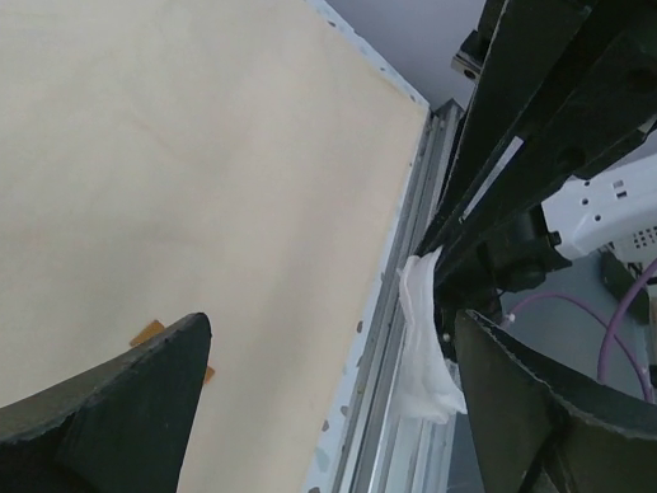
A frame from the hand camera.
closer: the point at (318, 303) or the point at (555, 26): the point at (555, 26)
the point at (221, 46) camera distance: 19 inches
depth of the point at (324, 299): 18 inches
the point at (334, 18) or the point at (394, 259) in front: the point at (394, 259)
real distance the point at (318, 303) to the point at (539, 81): 13 inches
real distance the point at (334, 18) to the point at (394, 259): 13 inches
